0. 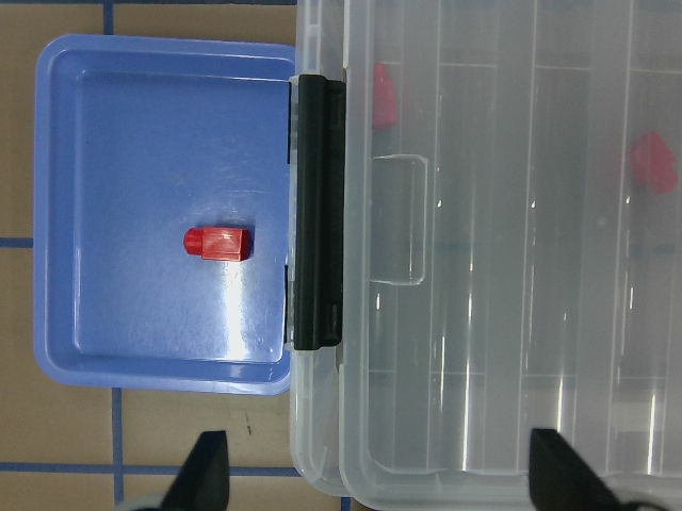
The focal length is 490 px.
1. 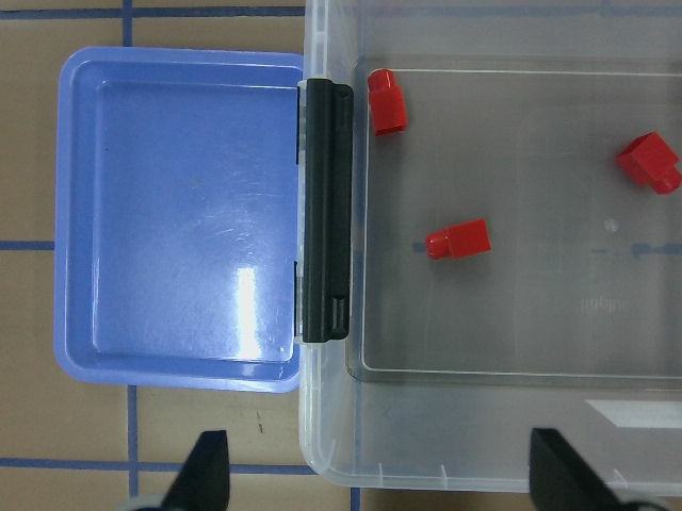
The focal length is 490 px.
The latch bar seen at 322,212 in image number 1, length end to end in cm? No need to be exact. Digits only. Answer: 18
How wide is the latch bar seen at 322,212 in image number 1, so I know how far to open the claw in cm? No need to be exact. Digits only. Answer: 3
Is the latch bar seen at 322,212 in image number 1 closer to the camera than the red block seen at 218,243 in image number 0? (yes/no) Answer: Yes
